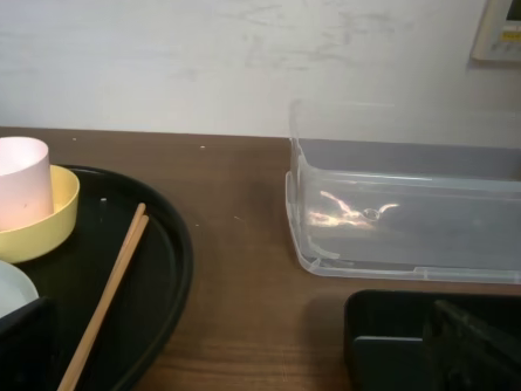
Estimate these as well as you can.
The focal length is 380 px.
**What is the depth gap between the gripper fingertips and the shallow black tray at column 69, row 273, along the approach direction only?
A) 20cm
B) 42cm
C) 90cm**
A) 20cm

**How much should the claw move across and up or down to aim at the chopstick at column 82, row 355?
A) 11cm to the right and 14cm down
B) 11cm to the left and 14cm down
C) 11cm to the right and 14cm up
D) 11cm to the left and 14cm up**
B) 11cm to the left and 14cm down

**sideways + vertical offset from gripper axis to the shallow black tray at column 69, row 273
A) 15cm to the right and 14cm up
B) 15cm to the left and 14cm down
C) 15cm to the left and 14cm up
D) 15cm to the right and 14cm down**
B) 15cm to the left and 14cm down

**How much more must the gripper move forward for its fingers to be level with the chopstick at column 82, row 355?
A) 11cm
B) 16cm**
A) 11cm

